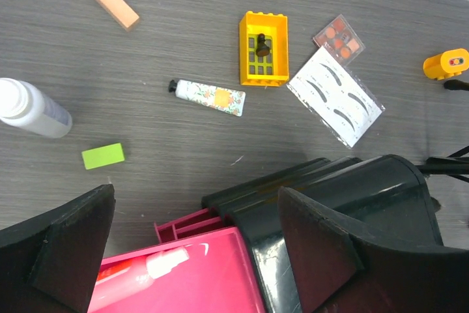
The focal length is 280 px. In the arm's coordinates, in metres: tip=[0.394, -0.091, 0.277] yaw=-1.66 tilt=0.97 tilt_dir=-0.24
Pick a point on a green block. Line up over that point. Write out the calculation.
Green block: pixel (105, 156)
Where the gripper would land: (159, 185)
Offset right in the picture ~ -0.073 m
Offset up in the picture ~ 0.039 m
Picture right, in the arm's axes = (cos(yaw), sin(yaw)) = (cos(-1.66), sin(-1.66)) = (-0.089, -0.996)
Picture up, in the arm's axes = (-sin(yaw), cos(yaw)) = (0.996, -0.089)
Move = offset right * picture right + offset up * picture up = -0.073 * (-0.089, -0.996) + 0.039 * (0.996, -0.089) = (0.045, 0.069) m
New position = tip + move = (0.394, -0.091) + (0.045, 0.069) = (0.439, -0.022) m
Distance to move = sqrt(0.045**2 + 0.069**2) = 0.082 m
Lined up already (within 0.02 m)? 0.082 >= 0.02, so no
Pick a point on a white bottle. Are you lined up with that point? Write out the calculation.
White bottle: pixel (22, 107)
Where the gripper would land: (159, 185)
Offset right in the picture ~ -0.130 m
Offset up in the picture ~ 0.070 m
Picture right, in the arm's axes = (cos(yaw), sin(yaw)) = (cos(-1.66), sin(-1.66)) = (-0.089, -0.996)
Picture up, in the arm's axes = (-sin(yaw), cos(yaw)) = (0.996, -0.089)
Move = offset right * picture right + offset up * picture up = -0.130 * (-0.089, -0.996) + 0.070 * (0.996, -0.089) = (0.081, 0.123) m
New position = tip + move = (0.394, -0.091) + (0.081, 0.123) = (0.475, 0.032) m
Distance to move = sqrt(0.081**2 + 0.123**2) = 0.147 m
Lined up (within 0.02 m)? 0.147 >= 0.02, so no
